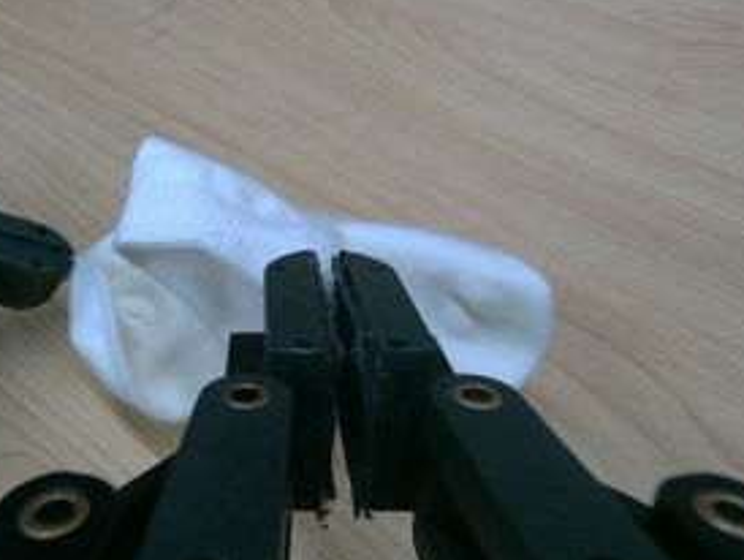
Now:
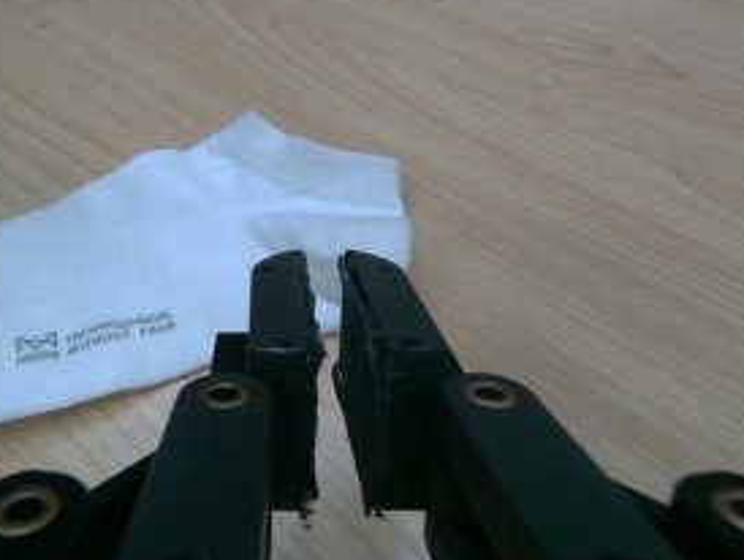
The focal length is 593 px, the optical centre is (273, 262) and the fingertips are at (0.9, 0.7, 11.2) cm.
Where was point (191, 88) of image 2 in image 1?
[306, 87]
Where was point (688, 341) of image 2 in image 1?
out of view
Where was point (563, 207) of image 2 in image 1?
[694, 189]
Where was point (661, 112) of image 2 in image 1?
out of view
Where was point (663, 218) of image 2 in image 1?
out of view
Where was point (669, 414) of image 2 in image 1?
out of view
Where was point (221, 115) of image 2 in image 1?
[337, 111]
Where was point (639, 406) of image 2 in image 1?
out of view
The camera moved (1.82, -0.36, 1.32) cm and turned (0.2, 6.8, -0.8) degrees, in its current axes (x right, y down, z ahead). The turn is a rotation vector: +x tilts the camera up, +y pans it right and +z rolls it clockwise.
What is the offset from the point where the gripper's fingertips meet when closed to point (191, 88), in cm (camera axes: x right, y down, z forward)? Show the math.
Same point in image 1: (306, 87)
Lens distortion: small
Without the rotation = (306, 87) rotated by (-0.2, -6.8, 0.8) degrees = (238, 89)
Parallax in x = 238 - 191 = 47 px
Pixels from centre = 238 - 273 = -35 px
Depth = (focal length · move right - pixels from centre · move ahead) / parallax = (593 · 1.82 - (-35) · 1.32) / 47 = (1079.26 - (-46.2)) / 47 = 1125.46 / 47 = 23.9 cm
Right of the camera = (x - centre x) · depth / focal length = (191 - 273) · 23.9 / 593 = -3.3 cm
Down from the camera = (y - centre y) · depth / focal length = (88 - 262) · 23.9 / 593 = -7.0 cm
From the fingertips = (right, down, depth) - fingertips = (-3.3, -7.0, 23.9) - (0.9, 0.7, 11.2) = (-4.2, -7.7, 12.7) cm
Is that point where the fingertips would close? no
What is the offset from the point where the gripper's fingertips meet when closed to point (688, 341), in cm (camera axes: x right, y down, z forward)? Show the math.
Same point in image 1: out of view, so can't triangulate
Depth ≈ 14.7 cm
Right of the camera = (x - centre x) · depth / focal length = (688 - 273) · 14.7 / 593 = 10.3 cm
Down from the camera = (y - centre y) · depth / focal length = (341 - 262) · 14.7 / 593 = 2.0 cm
From the fingertips = (right, down, depth) - fingertips = (10.3, 2.0, 14.7) - (0.9, 0.7, 11.2) = (9.4, 1.3, 3.5) cm
Is that point where the fingertips would close? no
